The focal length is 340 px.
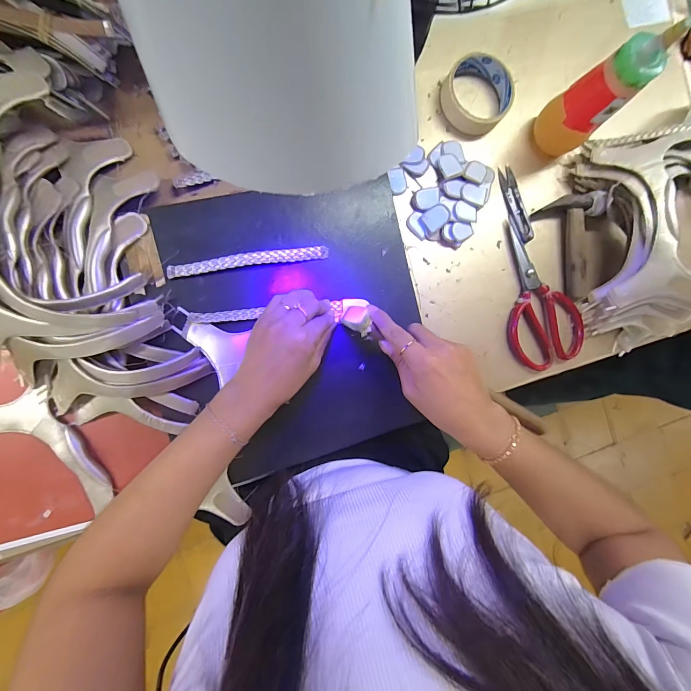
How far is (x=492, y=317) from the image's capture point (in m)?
0.44

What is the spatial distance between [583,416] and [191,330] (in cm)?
143.9

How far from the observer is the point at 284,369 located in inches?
12.16

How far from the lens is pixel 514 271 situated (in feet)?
1.44

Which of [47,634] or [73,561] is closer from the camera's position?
[47,634]

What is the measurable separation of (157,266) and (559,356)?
0.49m

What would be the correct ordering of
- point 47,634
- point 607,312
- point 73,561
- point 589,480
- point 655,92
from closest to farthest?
point 47,634, point 73,561, point 589,480, point 607,312, point 655,92

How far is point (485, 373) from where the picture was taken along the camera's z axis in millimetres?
440

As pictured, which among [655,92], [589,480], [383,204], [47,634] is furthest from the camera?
[655,92]

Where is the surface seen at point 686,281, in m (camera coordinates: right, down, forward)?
(0.384, -0.072, 0.381)

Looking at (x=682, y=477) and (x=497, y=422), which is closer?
(x=497, y=422)

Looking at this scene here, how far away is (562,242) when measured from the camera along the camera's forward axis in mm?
448

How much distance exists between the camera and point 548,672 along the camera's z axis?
0.15 m

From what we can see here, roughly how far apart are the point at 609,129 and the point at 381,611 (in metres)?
0.73

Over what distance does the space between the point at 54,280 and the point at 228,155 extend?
0.33 m

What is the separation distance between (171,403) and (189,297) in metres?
0.11

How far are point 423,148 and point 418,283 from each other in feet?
0.56

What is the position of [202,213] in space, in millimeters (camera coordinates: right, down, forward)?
(-155, -143, 365)

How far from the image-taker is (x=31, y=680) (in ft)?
0.70

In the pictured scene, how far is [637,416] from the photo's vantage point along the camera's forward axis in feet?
4.19

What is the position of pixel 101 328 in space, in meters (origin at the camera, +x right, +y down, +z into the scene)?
(-0.232, -0.017, 0.321)

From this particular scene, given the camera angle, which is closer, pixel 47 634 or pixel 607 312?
pixel 47 634

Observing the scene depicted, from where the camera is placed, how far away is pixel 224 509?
0.36 m
